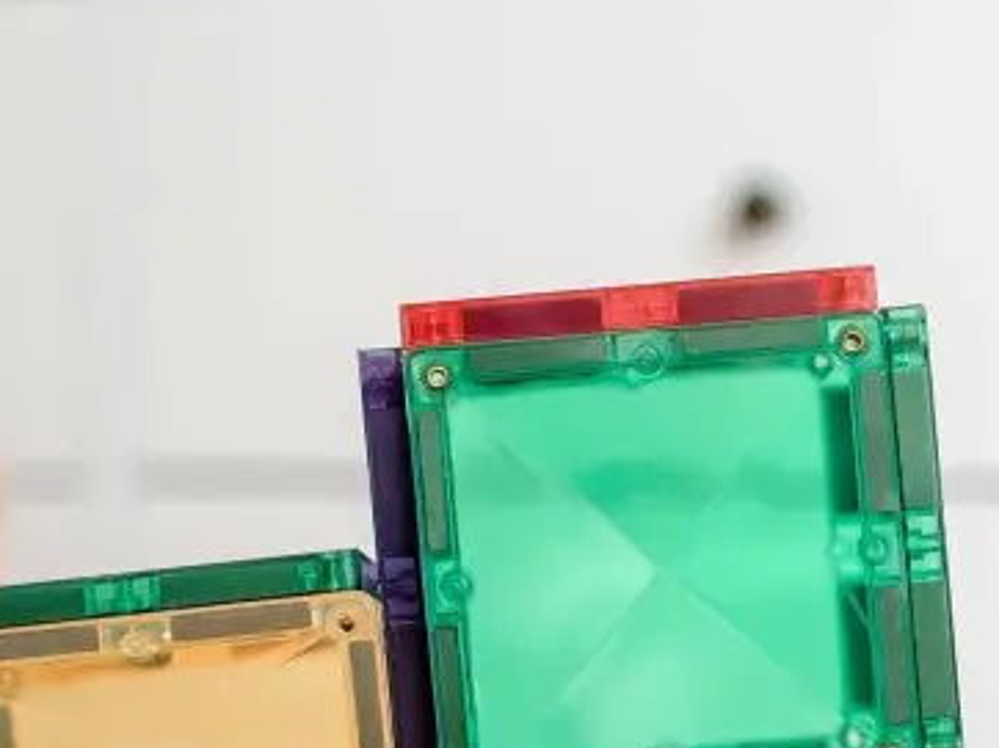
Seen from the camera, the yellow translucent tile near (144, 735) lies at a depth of 0.658 m.
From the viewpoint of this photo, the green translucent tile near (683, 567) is 0.668 m away.
